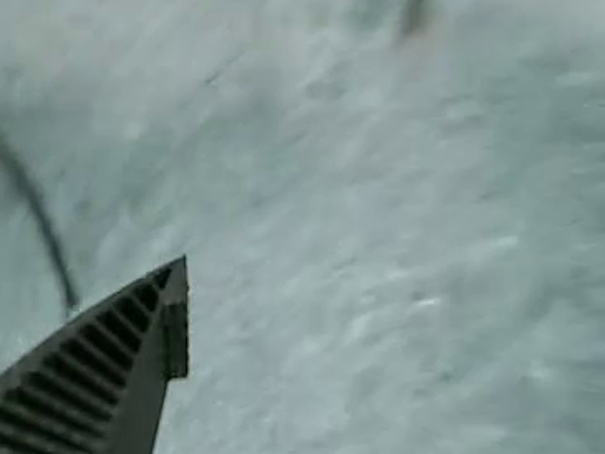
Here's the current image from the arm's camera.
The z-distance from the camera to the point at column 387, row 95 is 22.3 cm.
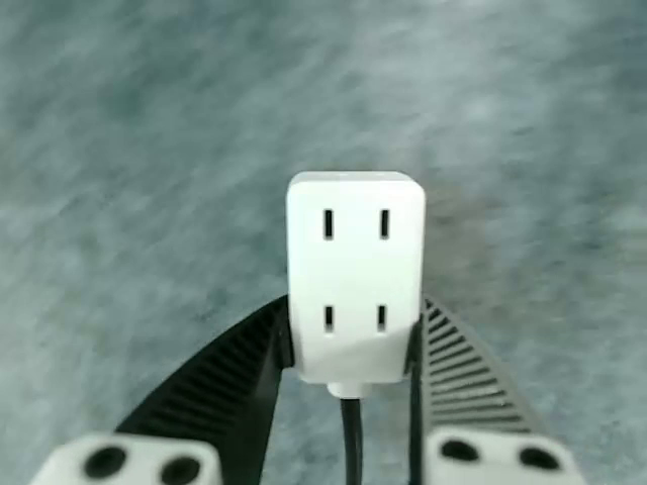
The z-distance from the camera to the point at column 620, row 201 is 10.8 cm.
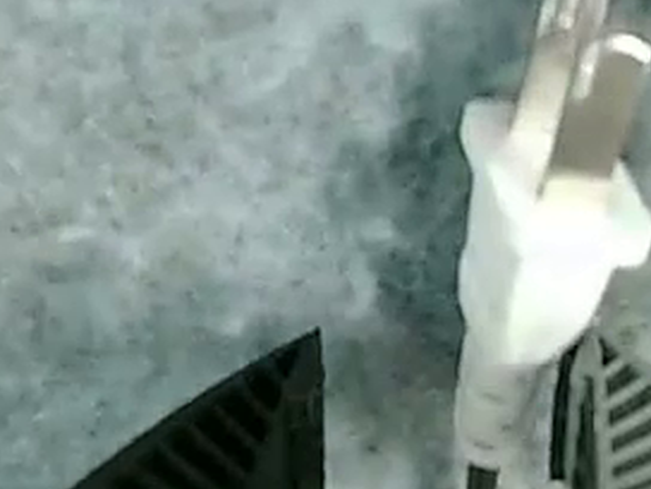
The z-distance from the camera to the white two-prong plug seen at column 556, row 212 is 9.9 cm.
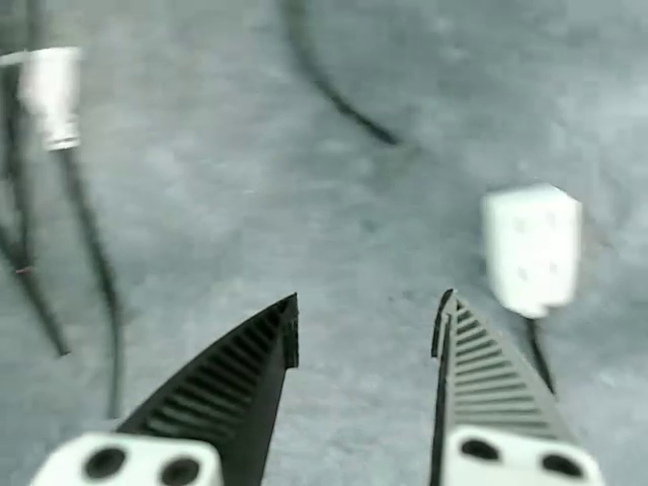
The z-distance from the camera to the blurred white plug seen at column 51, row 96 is 18.4 cm.
